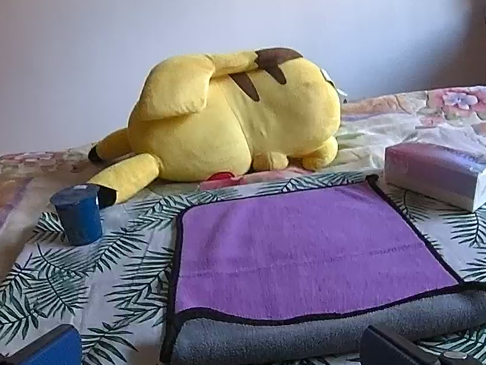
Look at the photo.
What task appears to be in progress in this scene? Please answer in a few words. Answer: Folding or unfolding a cloth
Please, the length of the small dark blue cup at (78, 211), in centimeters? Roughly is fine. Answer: 8 cm.
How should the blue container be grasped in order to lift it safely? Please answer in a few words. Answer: Gently, around its sides
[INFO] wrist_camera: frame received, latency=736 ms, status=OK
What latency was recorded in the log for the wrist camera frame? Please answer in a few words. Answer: 736 ms
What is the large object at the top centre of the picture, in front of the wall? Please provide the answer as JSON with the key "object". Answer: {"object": "yellow plush toy"}
